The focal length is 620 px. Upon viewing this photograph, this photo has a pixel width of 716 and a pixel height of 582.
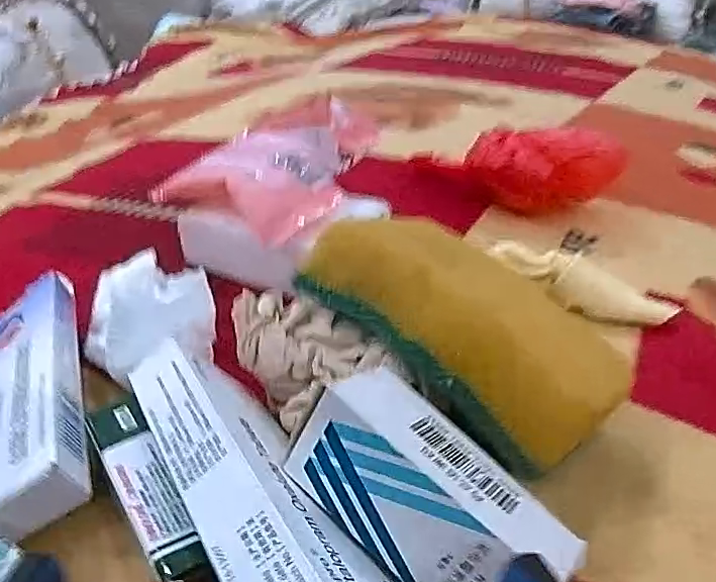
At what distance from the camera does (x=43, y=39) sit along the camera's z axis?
101.7cm

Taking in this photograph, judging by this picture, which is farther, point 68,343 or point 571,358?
point 68,343

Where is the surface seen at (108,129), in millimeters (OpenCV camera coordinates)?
(-300, -210, 715)

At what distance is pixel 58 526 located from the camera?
16.8 cm

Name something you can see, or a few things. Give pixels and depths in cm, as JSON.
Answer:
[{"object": "pink bag", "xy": [267, 174], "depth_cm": 26.8}, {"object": "crumpled tissue", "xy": [151, 305], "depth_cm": 19.5}, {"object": "long white medicine box", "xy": [267, 546], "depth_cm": 12.1}, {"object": "red bag", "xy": [550, 163], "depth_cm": 32.1}, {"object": "yellow-green sponge", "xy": [480, 335], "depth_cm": 16.8}]

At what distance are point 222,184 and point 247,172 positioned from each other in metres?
0.012

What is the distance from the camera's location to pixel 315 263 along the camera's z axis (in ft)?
0.642

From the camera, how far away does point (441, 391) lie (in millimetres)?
164

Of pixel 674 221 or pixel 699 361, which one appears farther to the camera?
pixel 674 221

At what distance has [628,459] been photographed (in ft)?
0.619

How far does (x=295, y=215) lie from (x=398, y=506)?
151mm

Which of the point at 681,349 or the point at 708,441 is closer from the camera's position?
the point at 708,441

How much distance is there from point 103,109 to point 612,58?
2.339ft

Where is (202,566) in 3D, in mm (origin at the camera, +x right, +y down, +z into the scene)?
(-37, 67, 139)

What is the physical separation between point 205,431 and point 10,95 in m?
1.041

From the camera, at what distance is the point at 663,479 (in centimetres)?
18.1

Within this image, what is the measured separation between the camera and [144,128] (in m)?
0.553

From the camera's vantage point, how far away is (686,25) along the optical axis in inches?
53.33
